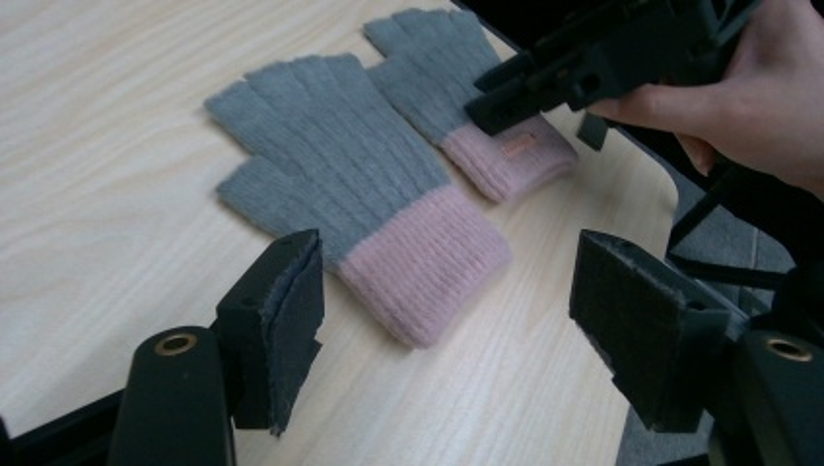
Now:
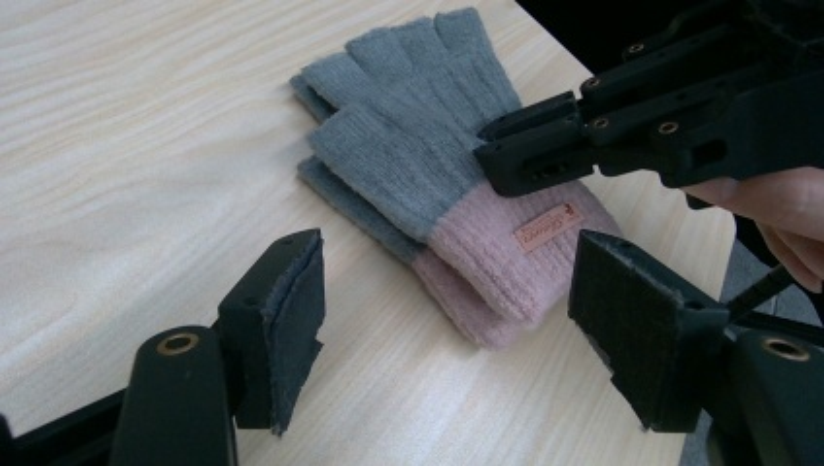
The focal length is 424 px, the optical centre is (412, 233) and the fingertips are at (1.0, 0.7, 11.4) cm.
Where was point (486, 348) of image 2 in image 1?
[416, 347]
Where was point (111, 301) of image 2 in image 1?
[28, 347]
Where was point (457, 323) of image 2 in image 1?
[386, 325]
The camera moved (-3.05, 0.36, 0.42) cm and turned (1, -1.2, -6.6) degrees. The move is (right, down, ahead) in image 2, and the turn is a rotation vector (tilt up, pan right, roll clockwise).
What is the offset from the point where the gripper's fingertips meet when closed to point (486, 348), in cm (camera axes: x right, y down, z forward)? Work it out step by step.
Match in image 1: (416, 347)
Lens distortion: small
With the camera's turn undone = (416, 347) rotated by (-1, 1.2, 6.6) degrees = (411, 355)
Disparity in x = 411 - 486 = -75 px
Pixels from centre = 411 - 412 = -1 px
Depth = (focal length * move right - pixels from centre * move ahead) / disparity = (424 * (-3.05) - (-1) * 0.42) / (-75) = (-1293.2 - (-0.42)) / (-75) = -1292.78 / (-75) = 17.2 cm
Right of the camera = (x - centre x) * depth / focal length = (486 - 412) * 17.2 / 424 = 3.0 cm
Down from the camera = (y - centre y) * depth / focal length = (348 - 233) * 17.2 / 424 = 4.7 cm
From the fingertips = (right, down, depth) - fingertips = (3.0, 4.7, 17.2) - (1.0, 0.7, 11.4) = (2.0, 4.0, 5.8) cm
Would closing now pinch that exact spot? no
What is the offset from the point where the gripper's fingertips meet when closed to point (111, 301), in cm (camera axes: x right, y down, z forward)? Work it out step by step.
Match in image 1: (28, 347)
Lens distortion: small
With the camera's turn undone = (28, 347) rotated by (-1, 1.2, 6.6) degrees = (32, 309)
Disparity in x = 32 - 111 = -79 px
Pixels from centre = 32 - 412 = -380 px
Depth = (focal length * move right - pixels from centre * move ahead) / disparity = (424 * (-3.05) - (-380) * 0.42) / (-79) = (-1293.2 - (-159.6)) / (-79) = -1133.6 / (-79) = 14.3 cm
Right of the camera = (x - centre x) * depth / focal length = (111 - 412) * 14.3 / 424 = -10.2 cm
Down from the camera = (y - centre y) * depth / focal length = (301 - 233) * 14.3 / 424 = 2.3 cm
From the fingertips = (right, down, depth) - fingertips = (-10.2, 2.3, 14.3) - (1.0, 0.7, 11.4) = (-11.2, 1.6, 2.9) cm
Would closing now pinch that exact spot? no
